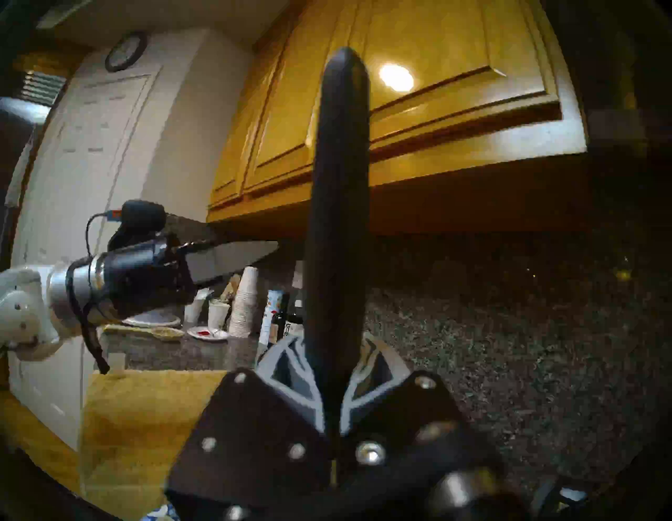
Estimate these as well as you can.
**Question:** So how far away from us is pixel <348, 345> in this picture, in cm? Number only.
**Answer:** 8.4

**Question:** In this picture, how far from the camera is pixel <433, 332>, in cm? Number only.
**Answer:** 58.0

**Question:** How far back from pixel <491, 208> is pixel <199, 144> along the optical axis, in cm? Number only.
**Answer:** 74.5

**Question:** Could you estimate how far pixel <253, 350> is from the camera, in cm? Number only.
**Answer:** 94.2

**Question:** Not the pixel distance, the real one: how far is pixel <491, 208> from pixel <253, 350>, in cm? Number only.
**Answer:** 88.7

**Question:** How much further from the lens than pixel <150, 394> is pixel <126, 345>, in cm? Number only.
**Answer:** 24.0

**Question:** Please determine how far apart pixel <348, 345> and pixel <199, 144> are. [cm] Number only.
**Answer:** 138.6

